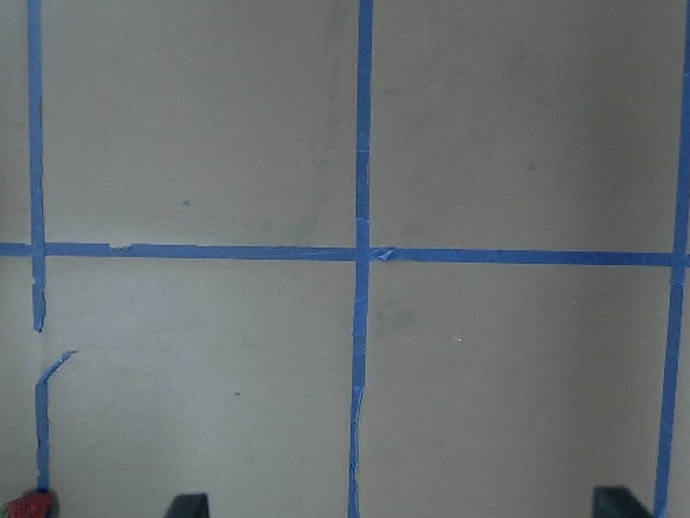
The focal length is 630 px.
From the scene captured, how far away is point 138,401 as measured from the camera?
481 mm

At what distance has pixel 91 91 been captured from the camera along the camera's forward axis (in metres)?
0.463

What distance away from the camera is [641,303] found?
468 millimetres

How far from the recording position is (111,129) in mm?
465

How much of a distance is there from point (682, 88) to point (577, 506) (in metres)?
0.323

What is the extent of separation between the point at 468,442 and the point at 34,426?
0.337 metres

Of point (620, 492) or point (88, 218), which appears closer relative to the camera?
point (620, 492)

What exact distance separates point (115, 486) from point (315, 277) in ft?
0.749

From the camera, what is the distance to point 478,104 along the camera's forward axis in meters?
0.458

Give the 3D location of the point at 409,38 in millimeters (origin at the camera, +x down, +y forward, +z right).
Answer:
(-158, 455, 46)

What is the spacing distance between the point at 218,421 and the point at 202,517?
1.173 ft

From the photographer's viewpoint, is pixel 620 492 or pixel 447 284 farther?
pixel 447 284

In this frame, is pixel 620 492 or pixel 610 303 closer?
pixel 620 492

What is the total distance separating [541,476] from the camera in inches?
18.90

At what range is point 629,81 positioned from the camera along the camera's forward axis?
45.5 centimetres

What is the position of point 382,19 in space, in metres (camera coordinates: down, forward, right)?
(-0.171, 0.455, 0.027)

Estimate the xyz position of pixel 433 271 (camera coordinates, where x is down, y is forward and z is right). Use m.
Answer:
(0.009, 0.469, 0.066)

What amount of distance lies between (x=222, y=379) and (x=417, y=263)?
173mm

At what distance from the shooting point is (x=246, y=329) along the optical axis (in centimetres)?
47.5

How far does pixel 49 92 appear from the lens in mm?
463

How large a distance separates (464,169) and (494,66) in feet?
0.248
